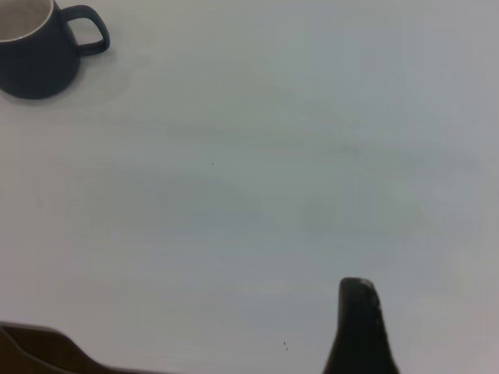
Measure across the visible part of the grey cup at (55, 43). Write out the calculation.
Real size: about 10.0 cm
Edge pixels: (55, 0), (55, 95)
Size in the image = 95 - 0 = 95 px
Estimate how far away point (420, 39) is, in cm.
61.7
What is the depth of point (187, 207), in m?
0.503
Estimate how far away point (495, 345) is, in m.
0.456
